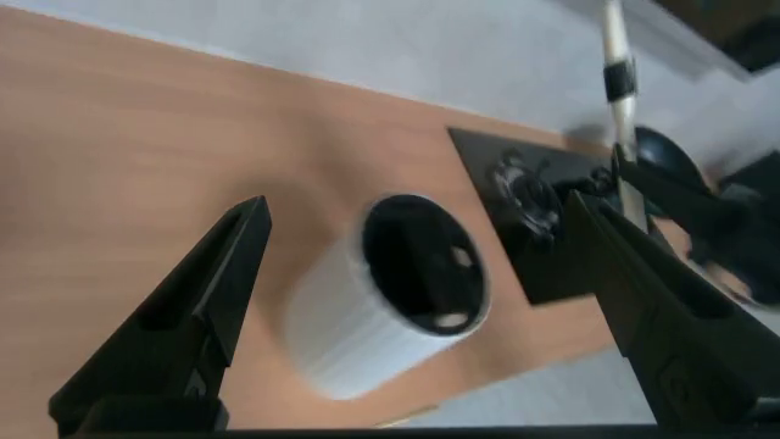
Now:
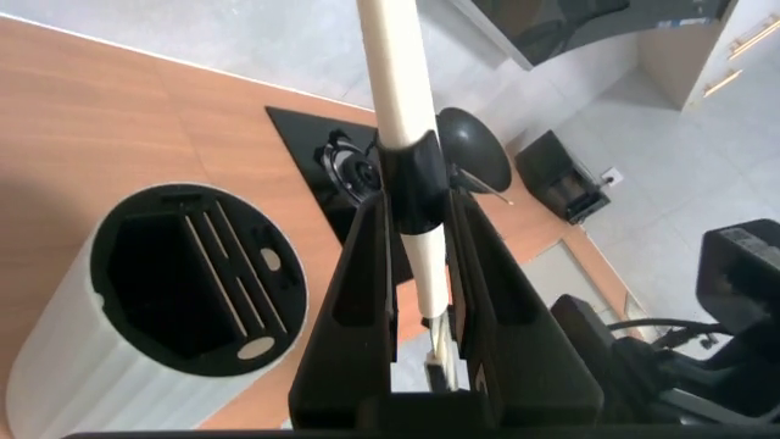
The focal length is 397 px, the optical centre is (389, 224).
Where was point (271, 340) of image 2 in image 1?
[464, 317]
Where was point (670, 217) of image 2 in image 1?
out of view
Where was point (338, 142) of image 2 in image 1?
[510, 160]
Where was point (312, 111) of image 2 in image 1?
[489, 131]
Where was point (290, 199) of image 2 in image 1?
[466, 210]
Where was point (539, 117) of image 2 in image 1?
[757, 134]
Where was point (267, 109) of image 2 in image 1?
[449, 129]
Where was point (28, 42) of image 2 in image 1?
[292, 85]
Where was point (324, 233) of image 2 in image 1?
[494, 243]
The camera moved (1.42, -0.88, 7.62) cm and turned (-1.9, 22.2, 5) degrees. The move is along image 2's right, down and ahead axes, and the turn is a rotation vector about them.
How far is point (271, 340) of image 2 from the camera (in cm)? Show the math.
Match in image 1: (464, 317)
Lens distortion: small
With the camera's turn undone = (464, 317) rotated by (1.9, -22.2, -5) degrees = (316, 303)
Disparity in x = 316 - 271 = 45 px
Pixels from centre = 316 - 389 = -73 px
Depth = (focal length * move right - pixels from centre * move ahead) / disparity = (397 * 1.42 - (-73) * 7.62) / 45 = (563.74 - (-556.26)) / 45 = 1120 / 45 = 24.9 cm
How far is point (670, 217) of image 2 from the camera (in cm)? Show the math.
Match in image 1: out of view, so can't triangulate
Depth by eye: about 162.5 cm
